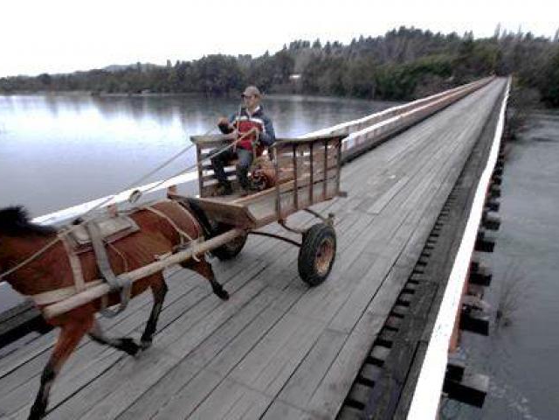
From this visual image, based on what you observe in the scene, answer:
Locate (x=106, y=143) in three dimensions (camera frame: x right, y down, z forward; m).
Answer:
(-12.42, -4.79, 28.85)

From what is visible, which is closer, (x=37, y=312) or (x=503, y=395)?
(x=37, y=312)

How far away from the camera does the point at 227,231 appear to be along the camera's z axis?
4.17 metres

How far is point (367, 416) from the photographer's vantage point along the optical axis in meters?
2.75

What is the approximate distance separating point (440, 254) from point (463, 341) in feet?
18.7

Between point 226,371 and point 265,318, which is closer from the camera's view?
point 226,371

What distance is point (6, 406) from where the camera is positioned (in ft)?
9.41

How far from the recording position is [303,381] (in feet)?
10.4

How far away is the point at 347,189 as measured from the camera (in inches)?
338

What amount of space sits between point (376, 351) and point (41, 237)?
2748mm

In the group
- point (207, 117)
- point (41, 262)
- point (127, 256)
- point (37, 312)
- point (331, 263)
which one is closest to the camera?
point (41, 262)

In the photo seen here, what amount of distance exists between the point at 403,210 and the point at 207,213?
4304 millimetres

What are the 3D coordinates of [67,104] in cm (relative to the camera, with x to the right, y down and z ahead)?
(-3867, -1922, 7327)

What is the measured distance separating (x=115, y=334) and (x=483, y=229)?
8.46 m

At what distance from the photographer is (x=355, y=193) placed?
827 cm

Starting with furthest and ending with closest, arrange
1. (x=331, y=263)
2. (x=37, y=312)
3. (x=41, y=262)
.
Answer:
1. (x=331, y=263)
2. (x=37, y=312)
3. (x=41, y=262)

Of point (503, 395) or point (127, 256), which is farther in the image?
point (503, 395)

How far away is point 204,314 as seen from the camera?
397 cm

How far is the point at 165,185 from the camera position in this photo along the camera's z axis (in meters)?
4.89

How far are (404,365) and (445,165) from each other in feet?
28.0

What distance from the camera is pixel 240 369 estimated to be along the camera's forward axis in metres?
3.27

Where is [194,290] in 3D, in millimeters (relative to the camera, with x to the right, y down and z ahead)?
(-923, 873, 4394)

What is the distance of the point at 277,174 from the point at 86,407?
2493 millimetres
